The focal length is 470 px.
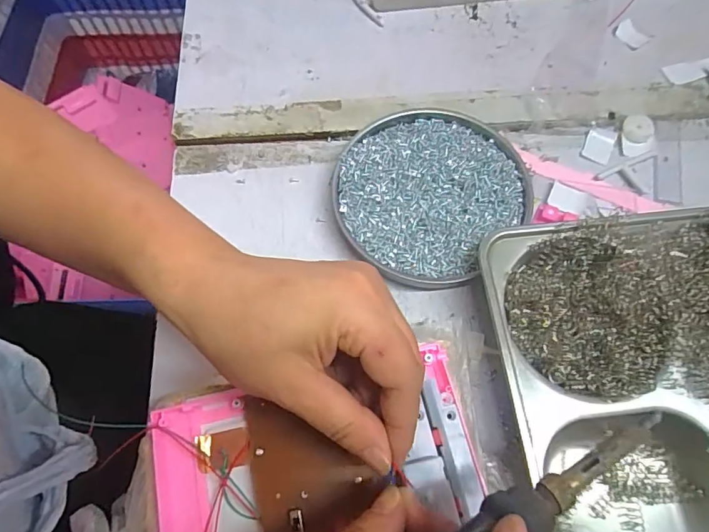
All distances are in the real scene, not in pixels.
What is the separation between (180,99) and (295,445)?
0.934ft

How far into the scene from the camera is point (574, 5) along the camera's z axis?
0.422 meters

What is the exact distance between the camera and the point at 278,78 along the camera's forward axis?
39.2 centimetres

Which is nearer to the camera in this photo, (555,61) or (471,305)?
(471,305)

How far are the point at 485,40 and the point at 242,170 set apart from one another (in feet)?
0.775

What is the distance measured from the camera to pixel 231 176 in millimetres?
362

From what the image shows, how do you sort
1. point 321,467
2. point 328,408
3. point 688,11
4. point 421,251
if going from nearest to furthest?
point 328,408, point 321,467, point 421,251, point 688,11

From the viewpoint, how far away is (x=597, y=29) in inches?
16.21

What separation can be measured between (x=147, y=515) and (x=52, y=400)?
149 mm

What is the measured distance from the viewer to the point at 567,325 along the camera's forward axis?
10.79 inches

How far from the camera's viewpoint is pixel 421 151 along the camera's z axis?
0.346 metres

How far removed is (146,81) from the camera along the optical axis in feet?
4.023

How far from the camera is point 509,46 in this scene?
0.404 m

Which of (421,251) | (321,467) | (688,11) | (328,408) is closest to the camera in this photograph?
(328,408)

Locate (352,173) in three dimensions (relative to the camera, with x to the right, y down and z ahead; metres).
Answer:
(-0.001, -0.066, 0.335)

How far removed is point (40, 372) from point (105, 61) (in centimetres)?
114.9

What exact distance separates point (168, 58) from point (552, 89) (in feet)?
3.629

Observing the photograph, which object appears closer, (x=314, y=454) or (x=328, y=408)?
(x=328, y=408)

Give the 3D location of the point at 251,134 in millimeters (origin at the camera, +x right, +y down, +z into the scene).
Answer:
(-80, -103, 371)

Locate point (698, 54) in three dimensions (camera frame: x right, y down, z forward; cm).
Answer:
(28.8, -17.7, 39.6)

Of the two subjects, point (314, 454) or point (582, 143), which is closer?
point (314, 454)

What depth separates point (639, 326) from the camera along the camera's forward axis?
0.877 ft

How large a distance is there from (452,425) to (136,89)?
1.177 metres
